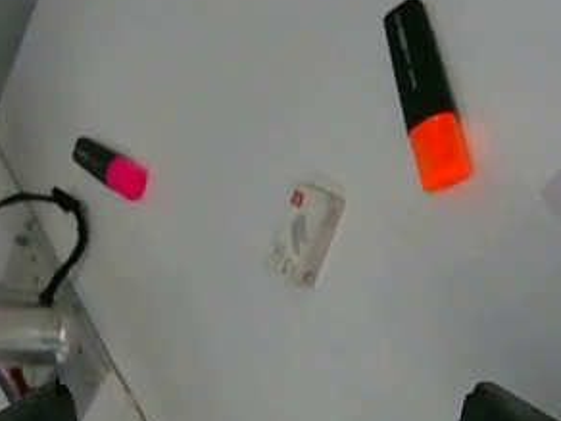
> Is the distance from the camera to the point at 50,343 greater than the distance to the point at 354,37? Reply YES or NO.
YES
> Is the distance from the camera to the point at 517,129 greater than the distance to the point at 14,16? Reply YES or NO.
NO
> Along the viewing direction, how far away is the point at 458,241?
14.8 inches
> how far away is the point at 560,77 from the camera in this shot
13.8 inches
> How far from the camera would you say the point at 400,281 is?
15.6 inches
